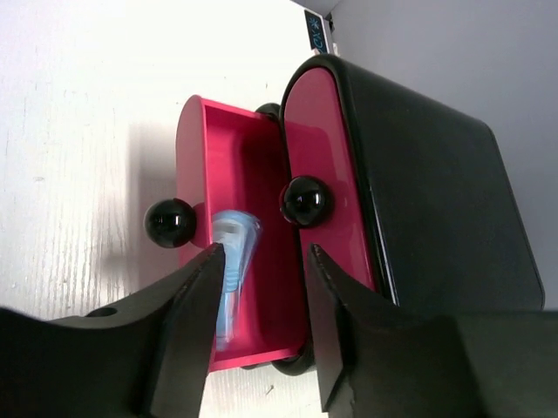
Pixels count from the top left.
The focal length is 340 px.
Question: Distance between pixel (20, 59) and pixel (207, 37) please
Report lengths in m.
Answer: About 0.190 m.

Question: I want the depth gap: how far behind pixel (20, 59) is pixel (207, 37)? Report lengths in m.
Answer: Looks like 0.120 m.

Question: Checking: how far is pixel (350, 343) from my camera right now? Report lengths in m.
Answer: Around 0.065 m.

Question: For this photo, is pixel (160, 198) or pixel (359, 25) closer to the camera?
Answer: Pixel (160, 198) is nearer the lens.

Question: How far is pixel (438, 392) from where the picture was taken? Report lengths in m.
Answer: Roughly 0.037 m.

